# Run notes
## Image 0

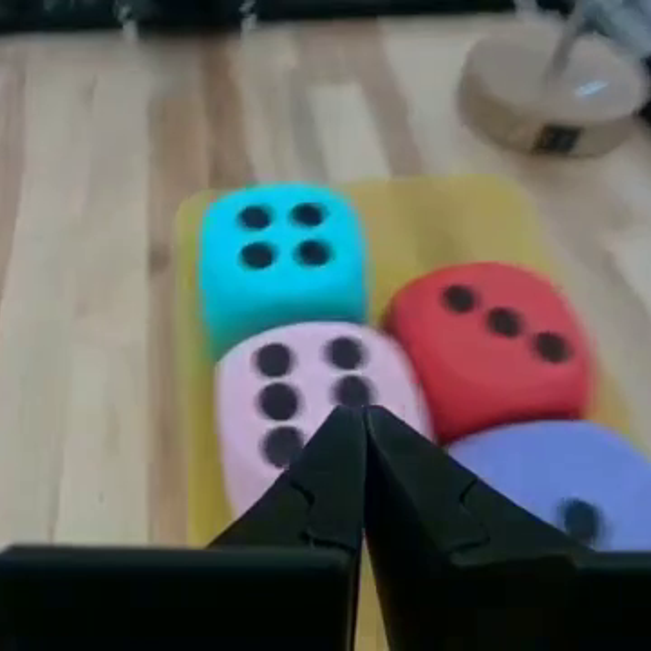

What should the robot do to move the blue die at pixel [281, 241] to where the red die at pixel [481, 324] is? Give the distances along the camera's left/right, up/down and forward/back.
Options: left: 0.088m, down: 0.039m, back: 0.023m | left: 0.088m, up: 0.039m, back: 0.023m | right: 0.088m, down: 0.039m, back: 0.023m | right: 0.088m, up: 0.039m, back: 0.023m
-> right: 0.088m, down: 0.039m, back: 0.023m
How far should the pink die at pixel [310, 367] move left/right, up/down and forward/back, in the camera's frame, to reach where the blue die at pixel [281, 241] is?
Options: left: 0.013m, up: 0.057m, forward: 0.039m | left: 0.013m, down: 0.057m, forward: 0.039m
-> left: 0.013m, up: 0.057m, forward: 0.039m
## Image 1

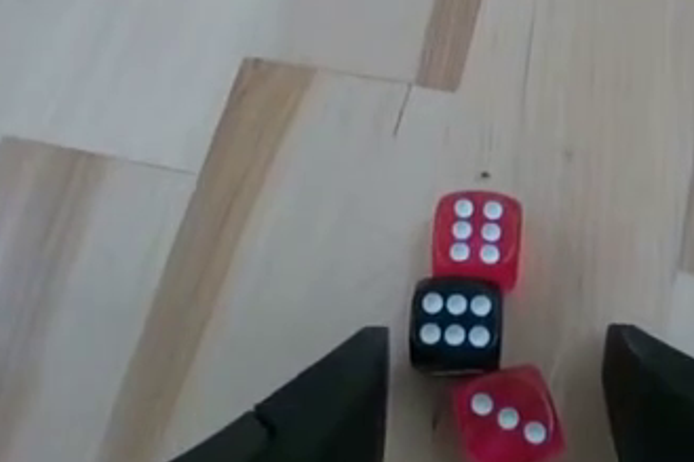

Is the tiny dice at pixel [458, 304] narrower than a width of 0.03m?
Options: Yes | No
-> Yes
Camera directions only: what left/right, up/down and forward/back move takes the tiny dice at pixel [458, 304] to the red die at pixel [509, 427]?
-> Right: 0.007m, down: 0.017m, back: 0.004m.
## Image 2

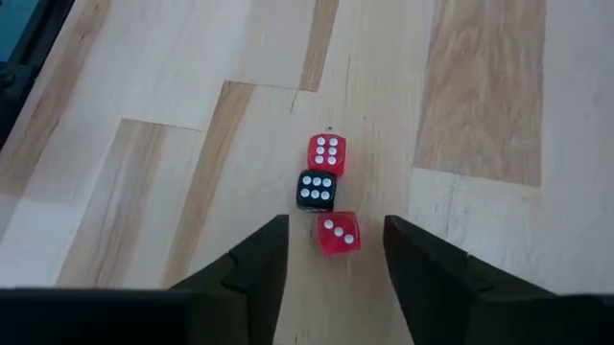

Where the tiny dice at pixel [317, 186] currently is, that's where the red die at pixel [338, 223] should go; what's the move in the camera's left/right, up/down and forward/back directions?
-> Left: 0.007m, up: 0.013m, forward: 0.003m.
